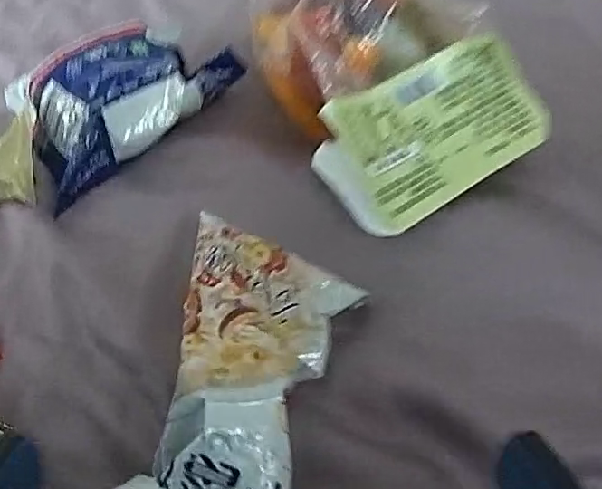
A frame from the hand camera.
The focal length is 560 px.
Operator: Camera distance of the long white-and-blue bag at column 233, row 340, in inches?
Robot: 4.7 inches
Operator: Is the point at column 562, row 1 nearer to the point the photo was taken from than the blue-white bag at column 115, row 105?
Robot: no
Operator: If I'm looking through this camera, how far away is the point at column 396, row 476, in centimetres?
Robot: 11.5 centimetres
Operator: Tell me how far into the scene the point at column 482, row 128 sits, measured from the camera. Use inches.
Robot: 6.0 inches
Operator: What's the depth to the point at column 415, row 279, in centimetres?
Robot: 14.7 centimetres
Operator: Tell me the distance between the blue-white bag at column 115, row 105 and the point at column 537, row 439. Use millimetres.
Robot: 158 millimetres
